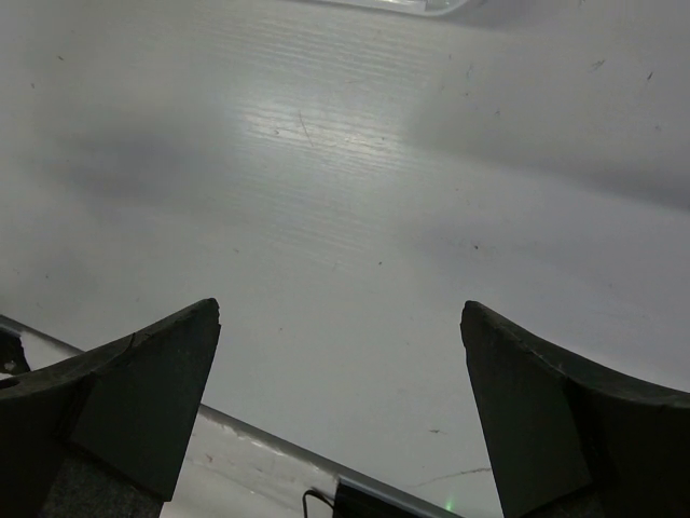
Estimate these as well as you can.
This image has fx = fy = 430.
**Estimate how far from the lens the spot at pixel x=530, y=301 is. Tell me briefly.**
Measured from the camera, the spot at pixel x=530, y=301 is 23.4 centimetres away.

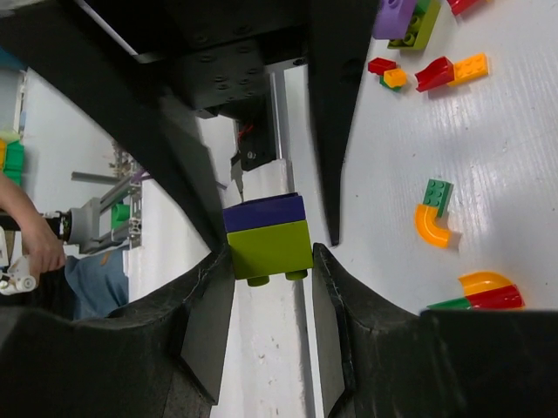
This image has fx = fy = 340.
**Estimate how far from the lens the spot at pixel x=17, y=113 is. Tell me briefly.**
Measured from the camera, the spot at pixel x=17, y=113 is 220.5 centimetres away.

